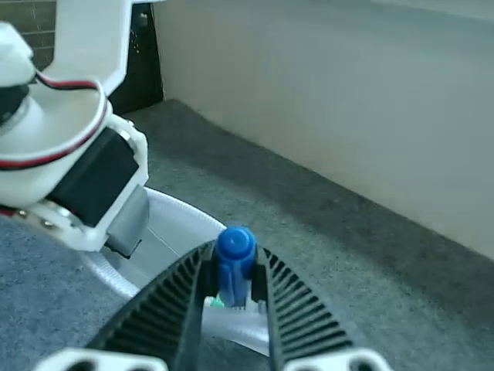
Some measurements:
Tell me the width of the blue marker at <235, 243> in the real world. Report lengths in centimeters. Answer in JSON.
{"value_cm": 1.2}
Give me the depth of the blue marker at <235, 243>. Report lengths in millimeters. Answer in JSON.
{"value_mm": 119}
